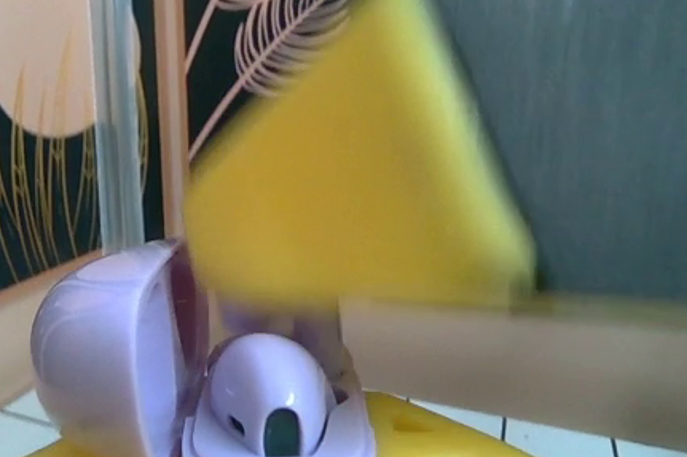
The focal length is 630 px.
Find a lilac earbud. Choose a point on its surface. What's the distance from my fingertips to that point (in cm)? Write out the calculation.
Where the fingertips would meet: pixel (278, 427), depth ~ 9.4 cm
Lilac earbud: pixel (270, 392), depth ~ 6.6 cm
Ahead = object depth - fingertip depth = 6.6 - 9.4 = -2.8 cm
Right of the fingertips ~ -0.1 cm
Down from the fingertips ~ -1.4 cm
Distance = sqrt(ahead**2 + right**2 + down**2) = sqrt((-2.8)**2 + (-0.1)**2 + (-1.4)**2) = 3.1 cm
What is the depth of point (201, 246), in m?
0.07
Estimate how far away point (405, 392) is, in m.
0.74
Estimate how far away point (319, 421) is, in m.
0.07
